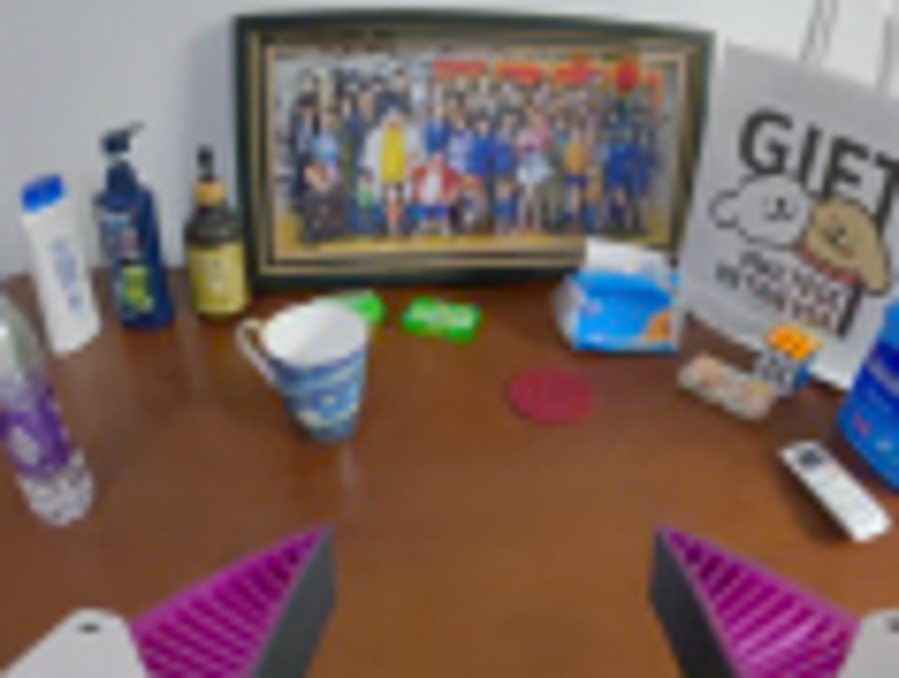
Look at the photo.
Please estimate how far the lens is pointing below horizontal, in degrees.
34
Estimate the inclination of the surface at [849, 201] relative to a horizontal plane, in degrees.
88
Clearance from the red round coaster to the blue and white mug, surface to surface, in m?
0.154
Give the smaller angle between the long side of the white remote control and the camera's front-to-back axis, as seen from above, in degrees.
15
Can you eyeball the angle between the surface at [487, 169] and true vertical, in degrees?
11
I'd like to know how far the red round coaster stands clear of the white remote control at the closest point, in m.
0.196
